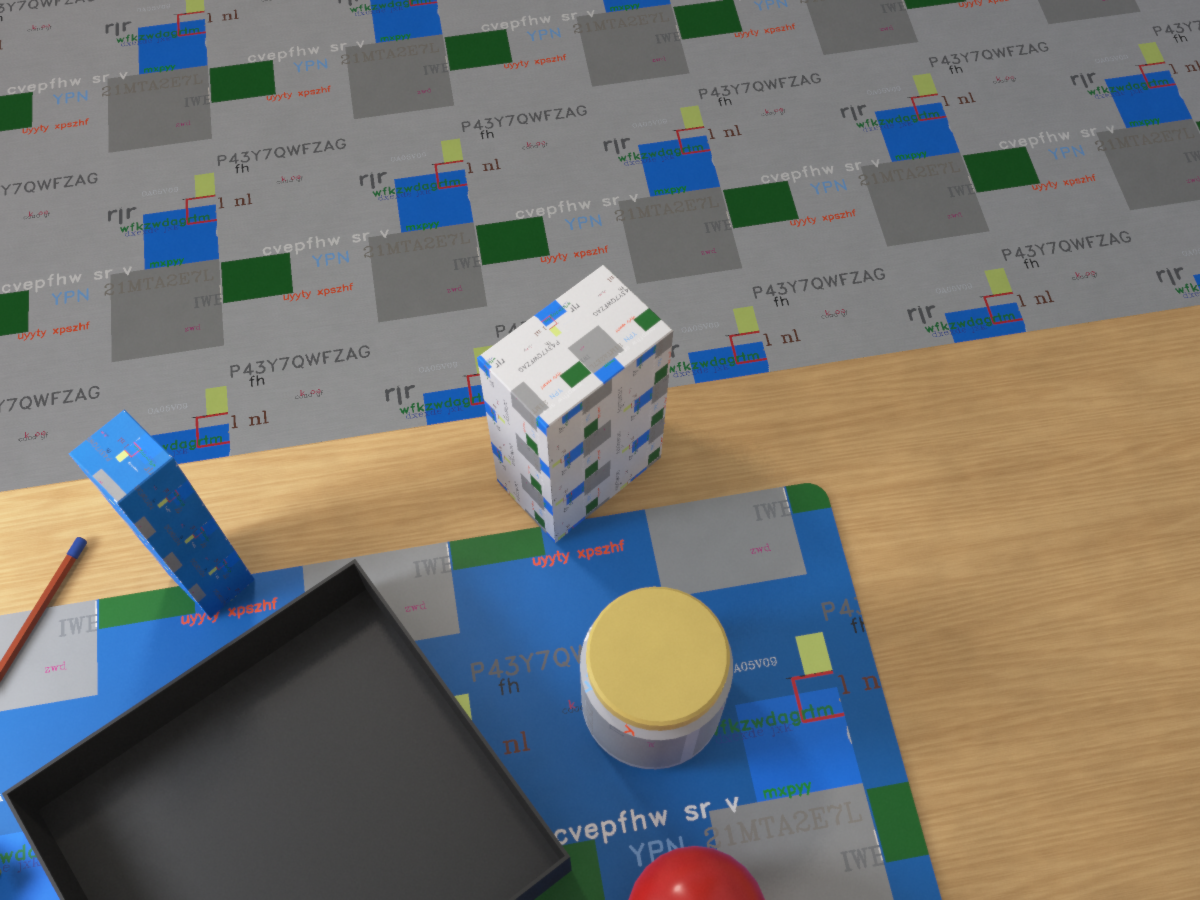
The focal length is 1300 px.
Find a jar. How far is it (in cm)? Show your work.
Position in the image: (655, 677)
Endpoints: (581, 678), (731, 678)
Span in the image = 731 − 581 = 150 px
Real span ≈ 8.5 cm
Distance = focal length × real span ÷ span in the image = 1300 × 8.5 ÷ 150 = 73.7 cm
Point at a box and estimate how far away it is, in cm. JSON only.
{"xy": [577, 401], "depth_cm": 72.8}
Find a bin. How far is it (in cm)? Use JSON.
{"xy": [292, 777], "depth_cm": 79.9}
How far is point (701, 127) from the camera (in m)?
2.032
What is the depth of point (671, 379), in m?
1.832
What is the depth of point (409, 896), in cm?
76.9
